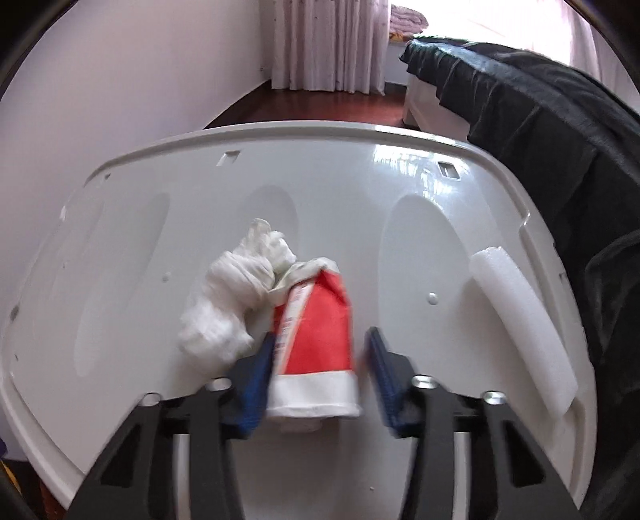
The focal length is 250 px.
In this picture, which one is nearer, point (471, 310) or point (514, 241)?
point (471, 310)

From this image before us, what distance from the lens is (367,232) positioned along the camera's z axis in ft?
0.543

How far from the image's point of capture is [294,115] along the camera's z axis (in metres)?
1.160

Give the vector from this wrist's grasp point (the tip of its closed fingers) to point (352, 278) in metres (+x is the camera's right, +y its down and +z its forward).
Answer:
(0.016, -0.036, 0.016)

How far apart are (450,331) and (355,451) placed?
83mm

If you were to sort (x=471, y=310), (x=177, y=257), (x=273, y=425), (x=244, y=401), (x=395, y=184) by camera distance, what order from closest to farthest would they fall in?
(x=244, y=401) → (x=273, y=425) → (x=471, y=310) → (x=177, y=257) → (x=395, y=184)

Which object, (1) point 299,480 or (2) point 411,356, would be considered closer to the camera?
(1) point 299,480

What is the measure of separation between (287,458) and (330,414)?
0.042 metres

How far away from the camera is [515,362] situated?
11.0cm

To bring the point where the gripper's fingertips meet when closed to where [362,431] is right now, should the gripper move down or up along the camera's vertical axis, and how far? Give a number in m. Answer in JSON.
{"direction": "down", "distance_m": 0.036}

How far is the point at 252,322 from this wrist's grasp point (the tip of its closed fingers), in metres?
0.041

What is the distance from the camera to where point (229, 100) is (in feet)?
3.390

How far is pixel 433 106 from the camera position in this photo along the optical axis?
65.1 cm

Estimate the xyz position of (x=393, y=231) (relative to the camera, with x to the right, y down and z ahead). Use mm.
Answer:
(50, -32, 166)

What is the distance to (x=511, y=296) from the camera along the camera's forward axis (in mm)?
114

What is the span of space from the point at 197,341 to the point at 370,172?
19.0 centimetres

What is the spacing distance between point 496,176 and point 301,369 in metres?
0.286

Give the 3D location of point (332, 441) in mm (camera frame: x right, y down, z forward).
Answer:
(4, 76, 97)

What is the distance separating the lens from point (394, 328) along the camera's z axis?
0.128 metres

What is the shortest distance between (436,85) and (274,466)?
2.816ft

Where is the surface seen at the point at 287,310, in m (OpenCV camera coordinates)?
(-0.016, 0.015, 0.109)

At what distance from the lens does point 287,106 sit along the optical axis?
49.08 inches

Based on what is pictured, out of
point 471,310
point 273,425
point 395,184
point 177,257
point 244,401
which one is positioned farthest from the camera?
point 395,184

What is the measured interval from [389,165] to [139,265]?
0.234 meters

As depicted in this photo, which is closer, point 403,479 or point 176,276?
point 403,479

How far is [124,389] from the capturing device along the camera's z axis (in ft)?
0.334

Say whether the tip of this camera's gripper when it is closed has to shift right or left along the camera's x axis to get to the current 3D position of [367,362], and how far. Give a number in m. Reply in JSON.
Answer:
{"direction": "right", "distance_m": 0.022}
